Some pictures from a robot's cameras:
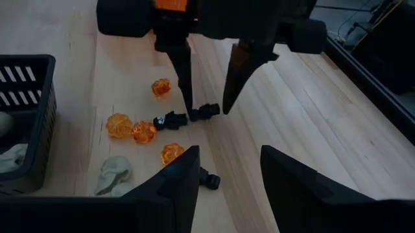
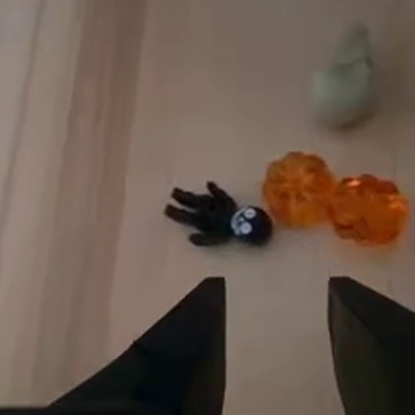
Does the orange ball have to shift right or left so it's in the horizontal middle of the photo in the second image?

Left.

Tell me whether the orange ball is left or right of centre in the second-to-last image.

Left.

